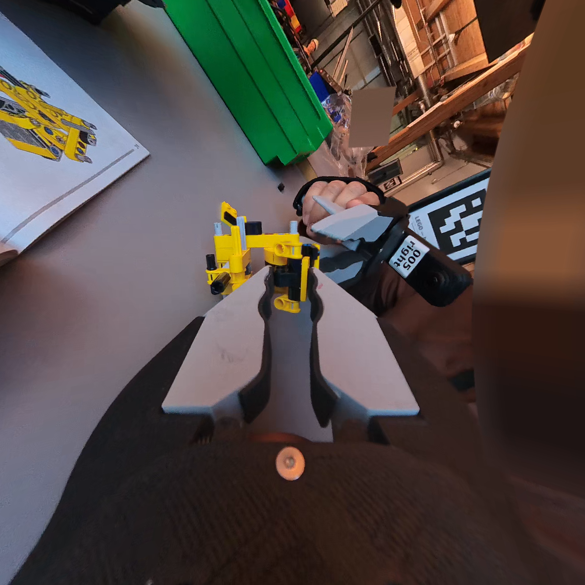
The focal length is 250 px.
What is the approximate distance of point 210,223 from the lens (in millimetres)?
204

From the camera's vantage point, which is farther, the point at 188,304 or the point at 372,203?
the point at 372,203

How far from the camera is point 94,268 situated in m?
0.12

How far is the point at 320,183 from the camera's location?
27.2cm

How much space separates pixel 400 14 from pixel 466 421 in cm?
732.4

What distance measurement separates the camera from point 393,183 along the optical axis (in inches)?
120.83

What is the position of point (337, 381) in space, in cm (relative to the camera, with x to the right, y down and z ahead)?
(1.3, 2.6, 7.0)

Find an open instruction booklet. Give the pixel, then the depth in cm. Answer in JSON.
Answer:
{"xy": [47, 126], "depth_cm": 12.2}

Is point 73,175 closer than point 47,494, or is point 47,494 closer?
point 47,494

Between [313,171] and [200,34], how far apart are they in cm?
29.4

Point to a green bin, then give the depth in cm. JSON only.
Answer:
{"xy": [253, 79], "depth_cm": 31.4}

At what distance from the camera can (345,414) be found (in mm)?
68

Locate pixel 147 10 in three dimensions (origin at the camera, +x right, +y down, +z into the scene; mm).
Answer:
(-159, -309, 269)

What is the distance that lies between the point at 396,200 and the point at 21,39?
0.852 ft

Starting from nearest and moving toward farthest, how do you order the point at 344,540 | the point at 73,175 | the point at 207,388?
the point at 344,540 → the point at 207,388 → the point at 73,175

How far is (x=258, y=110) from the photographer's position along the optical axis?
1.096 feet

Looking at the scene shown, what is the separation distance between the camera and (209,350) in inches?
3.15

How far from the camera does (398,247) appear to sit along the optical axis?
11.14 inches

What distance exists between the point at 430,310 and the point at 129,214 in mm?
387
